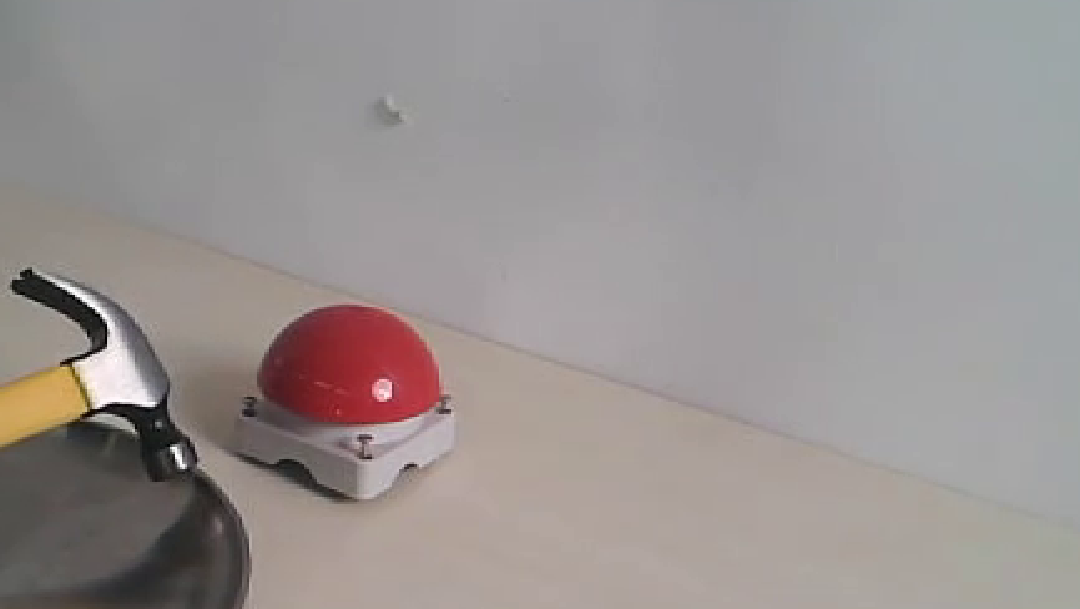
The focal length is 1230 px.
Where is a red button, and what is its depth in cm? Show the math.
Pixel: (352, 365)
Opposite edges: (263, 364), (435, 364)
Apparent size = 435 − 263 = 172 px
Physical size ≈ 8.5 cm
Distance from the camera = focal length × physical size ÷ apparent size = 1230 × 8.5 ÷ 172 = 60.8 cm
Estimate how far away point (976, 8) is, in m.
0.55
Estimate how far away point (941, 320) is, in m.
0.61
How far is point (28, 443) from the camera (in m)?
0.60
